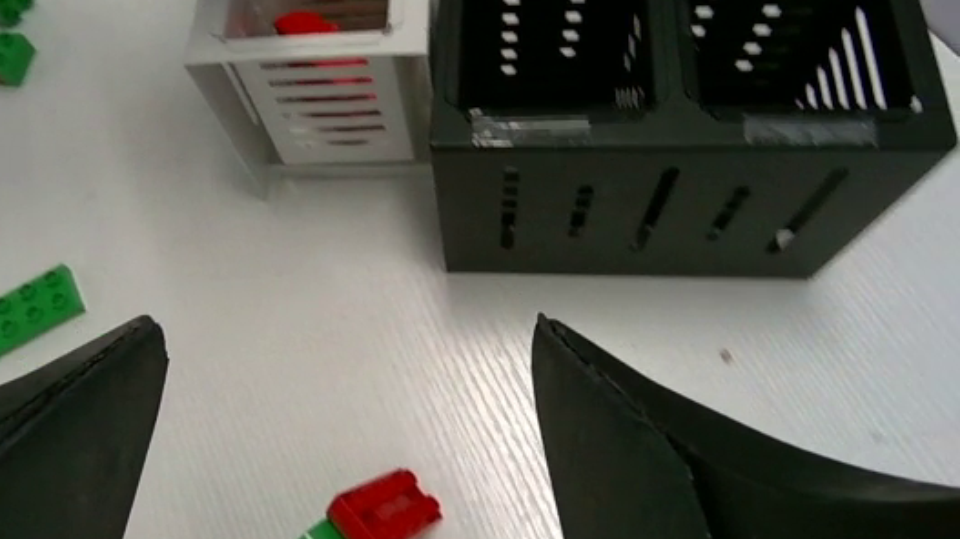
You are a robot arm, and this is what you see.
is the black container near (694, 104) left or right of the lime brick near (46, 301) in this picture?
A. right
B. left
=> A. right
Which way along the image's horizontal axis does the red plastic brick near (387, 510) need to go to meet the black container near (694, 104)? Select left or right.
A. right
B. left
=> A. right
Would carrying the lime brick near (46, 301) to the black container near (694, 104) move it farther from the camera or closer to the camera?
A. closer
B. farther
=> A. closer
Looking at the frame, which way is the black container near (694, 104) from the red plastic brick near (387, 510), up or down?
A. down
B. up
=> B. up
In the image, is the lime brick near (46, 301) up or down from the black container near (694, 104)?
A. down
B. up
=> A. down
